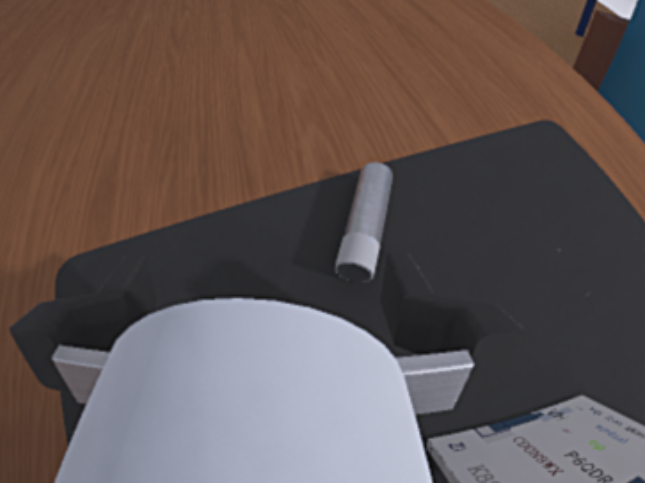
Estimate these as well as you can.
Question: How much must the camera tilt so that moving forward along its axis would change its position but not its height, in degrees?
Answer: approximately 57°

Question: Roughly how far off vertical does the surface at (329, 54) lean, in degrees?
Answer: approximately 90°

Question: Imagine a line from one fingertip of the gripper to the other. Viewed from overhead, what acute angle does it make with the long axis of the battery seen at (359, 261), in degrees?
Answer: approximately 72°

